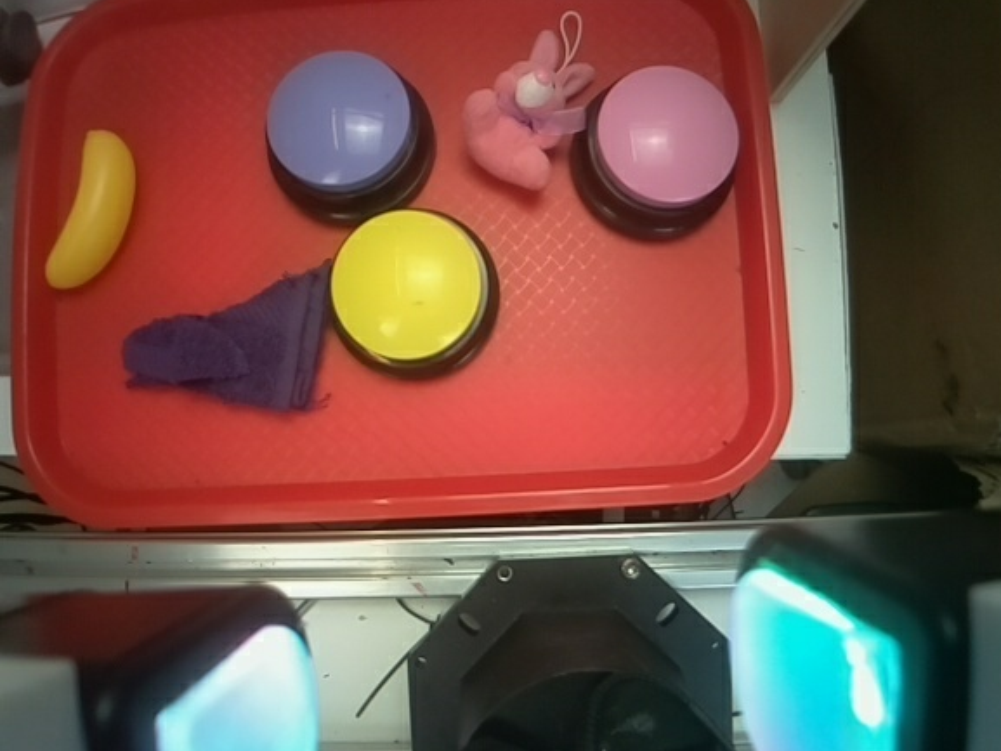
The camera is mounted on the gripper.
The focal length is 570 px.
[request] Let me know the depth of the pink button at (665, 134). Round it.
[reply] Roughly 27cm
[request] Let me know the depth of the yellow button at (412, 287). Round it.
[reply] Roughly 26cm
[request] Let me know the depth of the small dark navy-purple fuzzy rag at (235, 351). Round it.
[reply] Roughly 27cm
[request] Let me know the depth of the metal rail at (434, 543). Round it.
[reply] Roughly 28cm
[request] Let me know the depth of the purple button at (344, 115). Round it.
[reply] Roughly 26cm
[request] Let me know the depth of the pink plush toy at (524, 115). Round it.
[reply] Roughly 27cm
